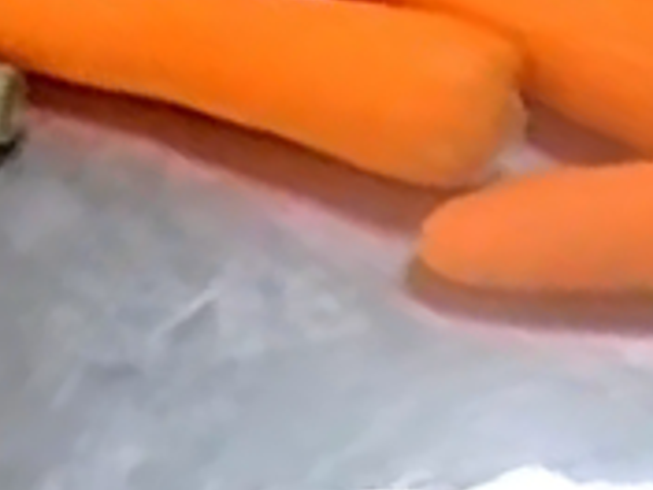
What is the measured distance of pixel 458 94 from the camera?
66.9 cm

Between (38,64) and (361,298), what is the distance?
13.1 centimetres

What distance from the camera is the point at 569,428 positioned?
25.72 inches

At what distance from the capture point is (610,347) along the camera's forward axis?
26.39 inches

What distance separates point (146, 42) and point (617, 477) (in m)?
0.204

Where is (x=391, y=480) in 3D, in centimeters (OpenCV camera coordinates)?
(2.0, 7.1, 63.9)

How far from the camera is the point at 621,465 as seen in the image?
0.644 meters

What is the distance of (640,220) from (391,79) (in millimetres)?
89

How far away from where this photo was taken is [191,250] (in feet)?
2.237

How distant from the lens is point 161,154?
27.80 inches

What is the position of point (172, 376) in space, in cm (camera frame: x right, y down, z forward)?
(-4.8, 4.1, 65.3)

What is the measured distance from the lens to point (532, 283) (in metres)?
0.669

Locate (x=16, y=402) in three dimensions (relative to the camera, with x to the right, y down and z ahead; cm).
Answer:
(-9.5, 4.8, 64.3)

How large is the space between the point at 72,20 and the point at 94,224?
67 millimetres

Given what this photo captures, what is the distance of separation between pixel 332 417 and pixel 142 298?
2.84 inches

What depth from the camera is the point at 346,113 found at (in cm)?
67.6

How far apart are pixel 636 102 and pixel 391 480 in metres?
0.154

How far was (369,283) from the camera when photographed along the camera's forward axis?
0.683 m
